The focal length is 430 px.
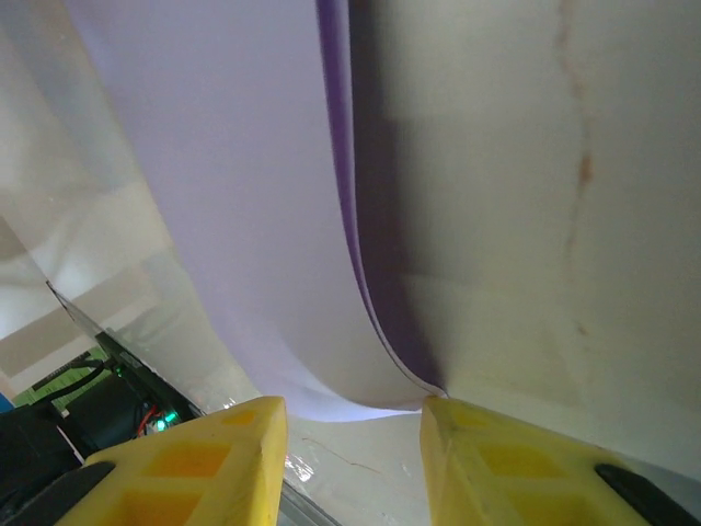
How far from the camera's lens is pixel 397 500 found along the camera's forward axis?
0.143 meters

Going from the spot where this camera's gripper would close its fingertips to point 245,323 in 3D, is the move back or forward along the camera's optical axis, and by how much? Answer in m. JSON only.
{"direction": "forward", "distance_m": 0.047}

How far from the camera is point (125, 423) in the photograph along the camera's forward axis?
1.260ft

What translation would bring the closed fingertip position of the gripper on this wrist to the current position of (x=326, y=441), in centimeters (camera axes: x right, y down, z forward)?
(-0.9, 3.2, 6.5)

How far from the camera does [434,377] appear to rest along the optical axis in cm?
9.0

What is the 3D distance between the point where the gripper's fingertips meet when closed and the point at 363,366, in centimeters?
1.3

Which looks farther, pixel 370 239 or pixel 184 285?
pixel 184 285

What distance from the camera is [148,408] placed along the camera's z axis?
15.78 inches

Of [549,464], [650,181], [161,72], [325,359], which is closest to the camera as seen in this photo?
[650,181]

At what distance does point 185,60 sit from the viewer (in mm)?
84

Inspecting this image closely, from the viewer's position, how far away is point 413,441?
0.368ft

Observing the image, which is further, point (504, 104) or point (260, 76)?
point (260, 76)

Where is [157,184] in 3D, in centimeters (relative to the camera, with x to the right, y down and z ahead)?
(-5.7, -2.3, 12.8)

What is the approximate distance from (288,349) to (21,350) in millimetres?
671

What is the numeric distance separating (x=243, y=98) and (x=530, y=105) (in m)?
0.051

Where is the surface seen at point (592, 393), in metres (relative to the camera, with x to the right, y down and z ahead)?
(0.037, 0.020, 0.064)

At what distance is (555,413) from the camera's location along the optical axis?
0.071 m

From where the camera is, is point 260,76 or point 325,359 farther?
point 325,359

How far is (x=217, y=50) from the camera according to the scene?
2.99 inches

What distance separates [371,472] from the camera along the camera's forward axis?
0.476 ft

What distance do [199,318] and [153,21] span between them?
120mm

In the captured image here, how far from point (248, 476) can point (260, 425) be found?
12mm

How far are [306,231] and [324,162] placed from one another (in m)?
0.019

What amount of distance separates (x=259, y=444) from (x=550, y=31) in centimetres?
7.0

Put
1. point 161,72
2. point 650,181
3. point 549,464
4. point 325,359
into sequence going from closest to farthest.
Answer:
1. point 650,181
2. point 549,464
3. point 161,72
4. point 325,359

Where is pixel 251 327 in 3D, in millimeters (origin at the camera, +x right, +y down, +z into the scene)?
(-31, 21, 139)

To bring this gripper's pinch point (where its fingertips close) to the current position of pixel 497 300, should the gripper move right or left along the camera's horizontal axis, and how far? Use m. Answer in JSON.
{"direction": "right", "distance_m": 0.022}
